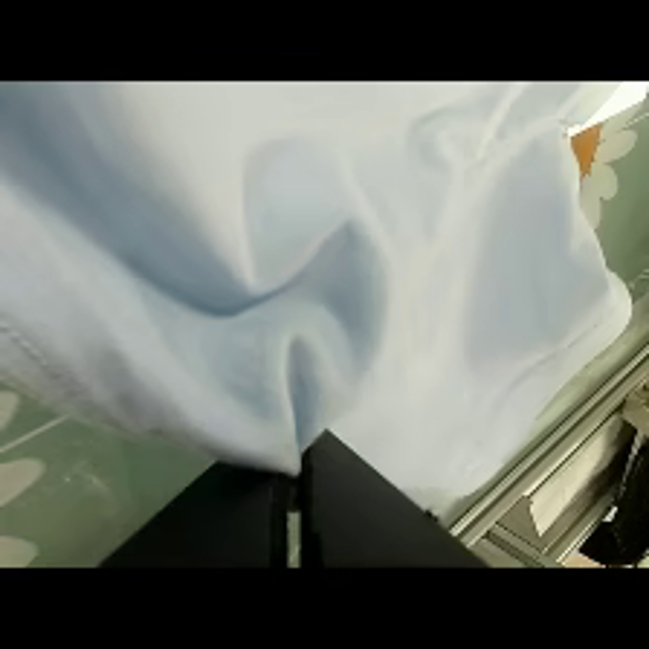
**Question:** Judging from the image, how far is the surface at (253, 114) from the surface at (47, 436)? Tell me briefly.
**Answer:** Roughly 9.4 centimeters in a straight line.

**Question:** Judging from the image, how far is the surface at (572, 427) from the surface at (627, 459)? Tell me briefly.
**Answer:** Roughly 15.5 centimeters in a straight line.

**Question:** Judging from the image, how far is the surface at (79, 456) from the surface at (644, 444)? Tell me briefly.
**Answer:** Roughly 46.5 centimeters in a straight line.

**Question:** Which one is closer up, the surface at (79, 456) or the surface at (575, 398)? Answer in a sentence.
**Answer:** It looks like the surface at (79, 456) is nearer.

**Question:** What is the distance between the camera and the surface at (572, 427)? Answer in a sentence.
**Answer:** I'd say 43.6 centimeters.

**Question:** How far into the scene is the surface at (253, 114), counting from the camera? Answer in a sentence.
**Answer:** The depth is 17.4 centimeters.

